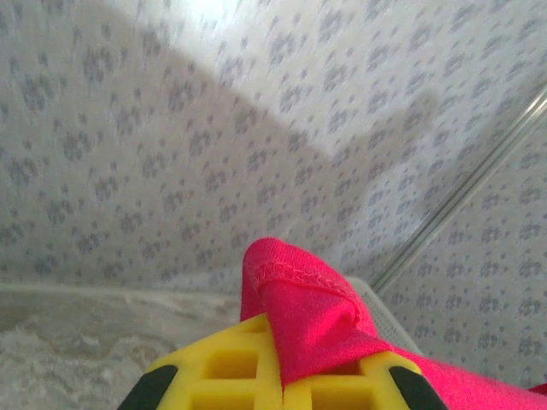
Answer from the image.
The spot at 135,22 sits 17.0 inches from the camera.
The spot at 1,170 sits 19.1 inches from the camera.
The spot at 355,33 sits 21.6 inches from the camera.
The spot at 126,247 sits 25.6 inches from the camera.
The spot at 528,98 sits 31.3 inches from the camera.
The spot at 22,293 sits 23.0 inches from the camera.
